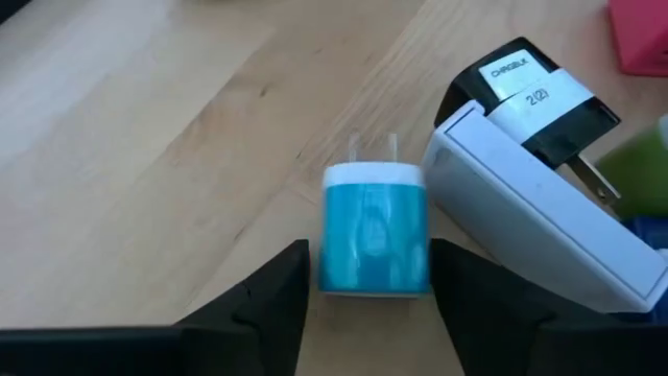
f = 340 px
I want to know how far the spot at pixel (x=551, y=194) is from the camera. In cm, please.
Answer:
8.3 cm
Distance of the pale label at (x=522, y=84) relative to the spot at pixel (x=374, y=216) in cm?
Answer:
5.7 cm
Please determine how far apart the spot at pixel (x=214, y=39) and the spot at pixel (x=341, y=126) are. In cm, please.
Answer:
7.2 cm
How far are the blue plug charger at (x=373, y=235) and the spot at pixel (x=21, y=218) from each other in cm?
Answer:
13.1 cm
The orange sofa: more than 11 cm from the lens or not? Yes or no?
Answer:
Not in frame
